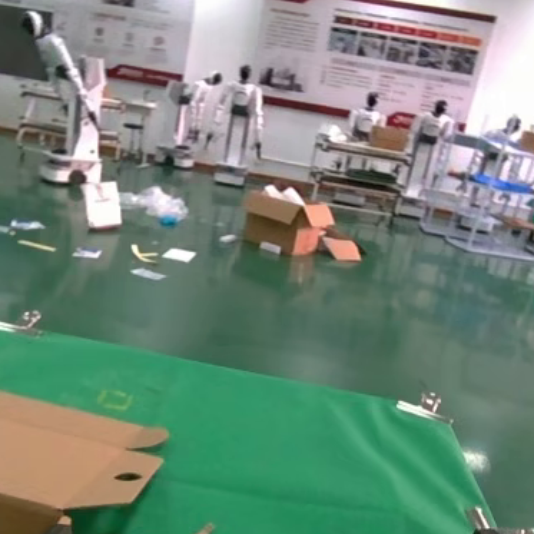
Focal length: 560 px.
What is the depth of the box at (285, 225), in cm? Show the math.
Physical size ≈ 60.7 cm
Endpoints: (246, 218), (320, 232)
Size in pixels = sqrt((320 - 246)^2 + (232 - 218)^2) = 75 px
Distance from the camera = focal length * physical size / size in pixels = 560 * 60.7 / 75 = 453.2 cm
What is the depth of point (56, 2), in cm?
677.4
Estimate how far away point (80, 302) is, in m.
2.955
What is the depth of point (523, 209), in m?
5.991
